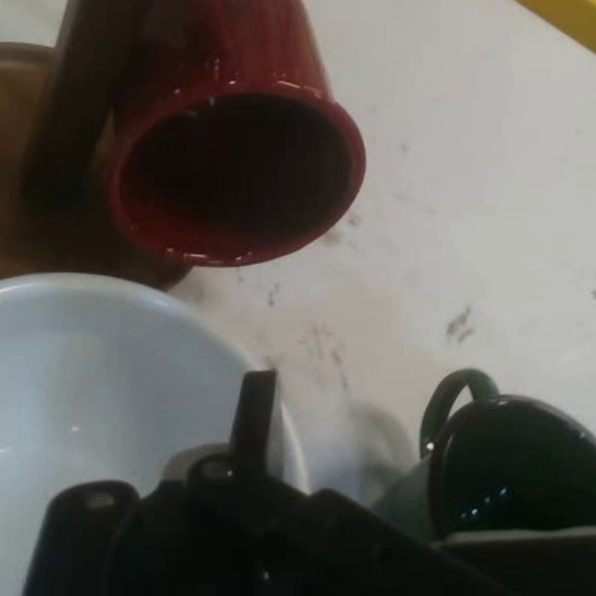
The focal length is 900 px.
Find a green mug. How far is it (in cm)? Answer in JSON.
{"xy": [509, 464], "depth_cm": 35.7}
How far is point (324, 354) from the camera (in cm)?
41.9
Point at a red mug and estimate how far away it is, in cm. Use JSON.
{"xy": [240, 154], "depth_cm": 38.8}
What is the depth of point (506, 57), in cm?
63.6
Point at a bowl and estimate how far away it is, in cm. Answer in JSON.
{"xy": [39, 385], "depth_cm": 32.1}
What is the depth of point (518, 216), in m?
0.540
